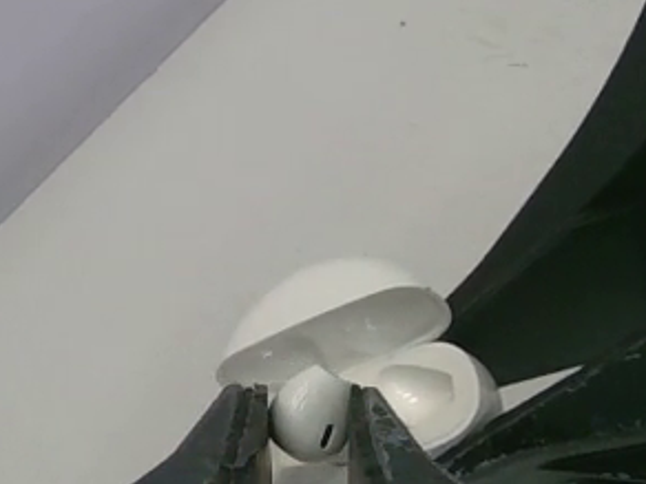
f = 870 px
How far into the scene is the spot at <120, 308>, counting from the camera?
A) 297 mm
B) 542 mm
C) 89 mm
D) 163 mm
=> B)
Which is farther out, the spot at <32, 421> or the spot at <344, 407>?
A) the spot at <344, 407>
B) the spot at <32, 421>
=> B)
Which is further into the scene, the spot at <51, 191> or the spot at <397, 339>?
A) the spot at <51, 191>
B) the spot at <397, 339>
=> A)
What's the range from the camera to the spot at <290, 242>?
A) 927 mm
B) 1677 mm
C) 513 mm
=> C)
